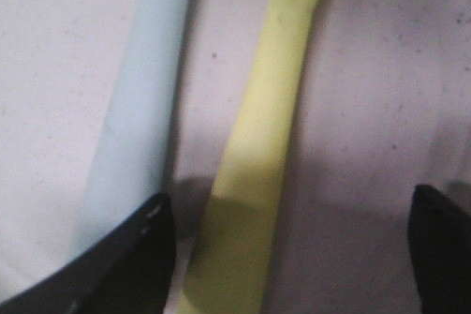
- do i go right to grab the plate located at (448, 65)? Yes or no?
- yes
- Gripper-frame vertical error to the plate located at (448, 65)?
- up 3.5 cm
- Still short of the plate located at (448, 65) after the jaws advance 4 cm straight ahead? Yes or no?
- no
